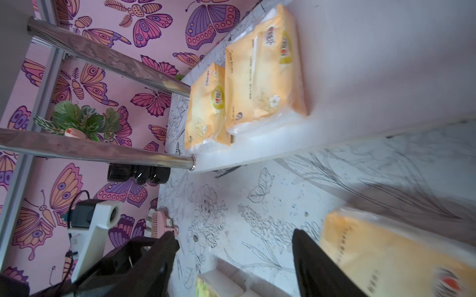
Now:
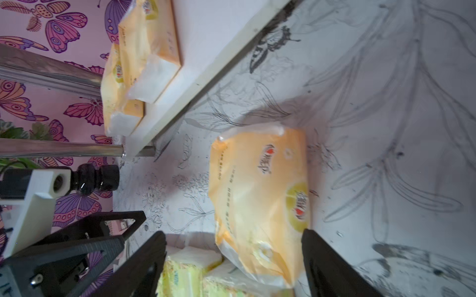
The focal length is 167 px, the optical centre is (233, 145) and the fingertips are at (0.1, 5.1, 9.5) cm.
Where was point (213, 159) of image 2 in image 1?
[328, 235]
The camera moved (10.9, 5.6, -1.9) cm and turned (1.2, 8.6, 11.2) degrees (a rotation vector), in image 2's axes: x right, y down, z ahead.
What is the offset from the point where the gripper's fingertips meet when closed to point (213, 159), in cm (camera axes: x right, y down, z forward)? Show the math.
Match in image 1: (328, 235)
Lens distortion: small
Without the rotation = (328, 235) rotated by (-1.2, -8.6, -11.2) degrees = (313, 216)
Disparity in x = 313 - 213 = 100 px
Pixels from centre = 313 - 233 = 80 px
Depth = (focal length * move right - pixels from centre * move ahead) / disparity = (167 * 10.9 - 80 * (-1.9)) / 100 = (1820.3 - (-152)) / 100 = 1972.3 / 100 = 19.7 cm
Right of the camera ≈ -2.4 cm
Down from the camera ≈ 1.5 cm
Offset = (right, down, depth) - fingertips = (-2.4, 1.5, 19.7) - (0.1, 5.1, 9.5) = (-2.5, -3.6, 10.2) cm
Between the fingers? no
